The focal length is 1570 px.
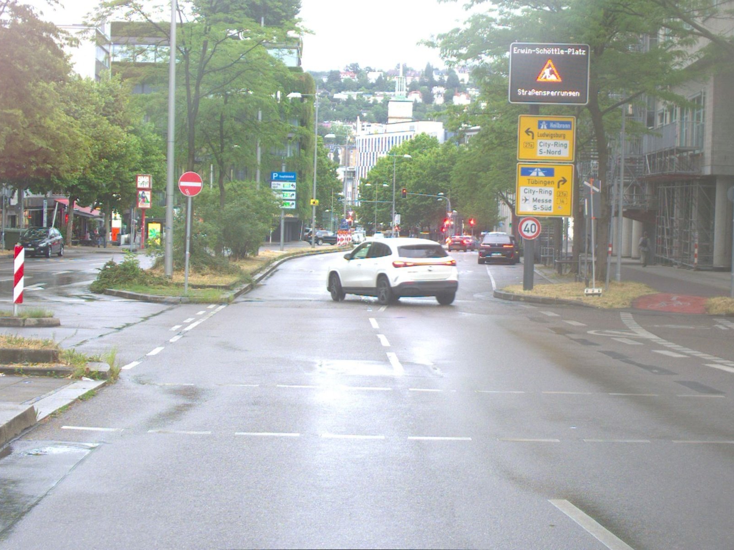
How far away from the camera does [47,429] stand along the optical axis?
40.5 ft

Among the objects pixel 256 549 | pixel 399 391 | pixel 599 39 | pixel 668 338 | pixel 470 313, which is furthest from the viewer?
pixel 599 39

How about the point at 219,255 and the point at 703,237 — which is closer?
the point at 219,255

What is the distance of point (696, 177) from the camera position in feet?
241

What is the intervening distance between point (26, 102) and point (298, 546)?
6491cm

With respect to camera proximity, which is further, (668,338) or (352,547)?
(668,338)

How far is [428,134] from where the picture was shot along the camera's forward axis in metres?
41.8

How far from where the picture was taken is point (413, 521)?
8.81 meters

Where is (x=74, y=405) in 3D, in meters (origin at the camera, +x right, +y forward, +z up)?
(-2.60, 13.94, -1.15)

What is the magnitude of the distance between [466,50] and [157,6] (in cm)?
968

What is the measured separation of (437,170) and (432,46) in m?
6.53

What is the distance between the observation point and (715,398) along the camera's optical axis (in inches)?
649

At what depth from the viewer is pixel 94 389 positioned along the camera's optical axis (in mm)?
15488

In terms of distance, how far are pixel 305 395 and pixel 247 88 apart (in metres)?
42.6

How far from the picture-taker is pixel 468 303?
37.7 meters

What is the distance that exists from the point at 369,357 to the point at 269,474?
10319mm

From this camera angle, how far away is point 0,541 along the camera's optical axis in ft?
26.8

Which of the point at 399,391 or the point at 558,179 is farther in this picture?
the point at 558,179

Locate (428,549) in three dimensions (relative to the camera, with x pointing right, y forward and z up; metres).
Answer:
(0.31, 8.02, -1.39)

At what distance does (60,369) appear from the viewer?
16.7 m

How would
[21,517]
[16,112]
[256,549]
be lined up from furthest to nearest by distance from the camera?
[16,112] > [21,517] > [256,549]

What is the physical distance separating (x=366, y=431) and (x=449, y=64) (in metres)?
29.4

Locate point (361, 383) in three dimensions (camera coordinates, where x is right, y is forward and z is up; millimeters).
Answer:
(-56, 17216, -1185)
